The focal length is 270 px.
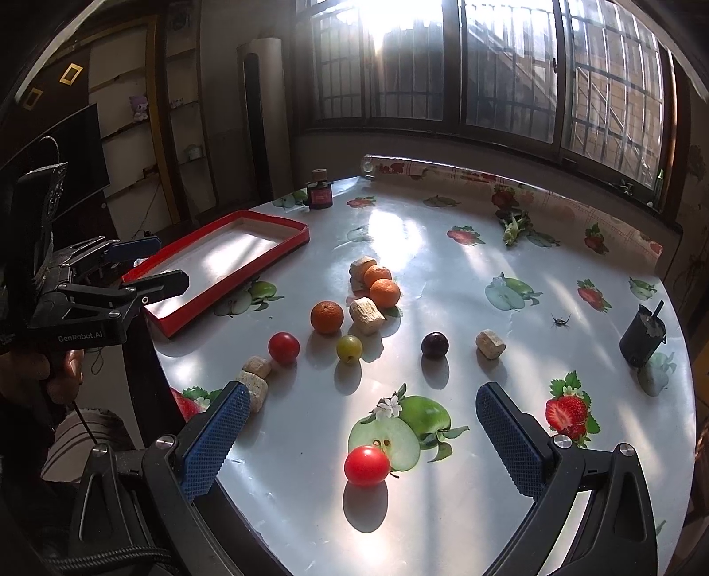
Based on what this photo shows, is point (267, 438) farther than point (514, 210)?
No

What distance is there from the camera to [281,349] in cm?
25.2

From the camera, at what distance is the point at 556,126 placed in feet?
2.84

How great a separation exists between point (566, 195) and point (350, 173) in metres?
1.45

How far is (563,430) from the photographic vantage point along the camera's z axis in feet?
0.61

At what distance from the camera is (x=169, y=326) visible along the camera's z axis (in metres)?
0.27

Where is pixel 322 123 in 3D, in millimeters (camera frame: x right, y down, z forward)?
(-321, -1507, 1886)

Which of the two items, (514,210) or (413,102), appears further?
(413,102)

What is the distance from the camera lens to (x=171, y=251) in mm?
410

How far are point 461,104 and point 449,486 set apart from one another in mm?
1703

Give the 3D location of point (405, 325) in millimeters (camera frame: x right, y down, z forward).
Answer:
(49, 23, 305)

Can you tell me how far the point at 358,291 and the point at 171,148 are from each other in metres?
2.15

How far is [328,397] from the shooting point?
236 millimetres

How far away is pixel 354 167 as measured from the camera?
1.78 meters

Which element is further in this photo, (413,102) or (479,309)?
(413,102)

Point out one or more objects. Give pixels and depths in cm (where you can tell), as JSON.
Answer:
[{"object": "empty red-rimmed tray", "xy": [231, 284], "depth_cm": 33.8}, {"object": "black cup", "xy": [643, 337]}, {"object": "dark plum", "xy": [434, 344], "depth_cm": 25.7}, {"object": "green grape", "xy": [349, 348], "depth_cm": 25.6}]

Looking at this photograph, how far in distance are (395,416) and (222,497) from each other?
158mm

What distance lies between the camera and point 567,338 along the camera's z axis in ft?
0.89
